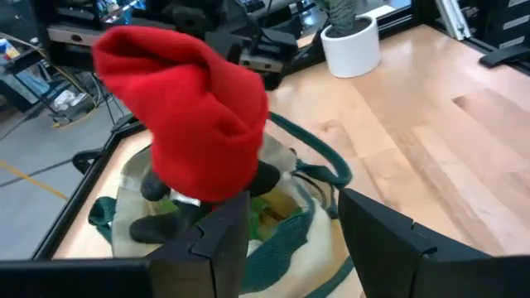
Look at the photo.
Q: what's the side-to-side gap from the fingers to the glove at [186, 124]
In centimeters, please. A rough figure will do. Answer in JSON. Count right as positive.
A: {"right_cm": -5}
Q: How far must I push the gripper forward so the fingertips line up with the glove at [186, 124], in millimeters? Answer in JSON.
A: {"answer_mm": 18}
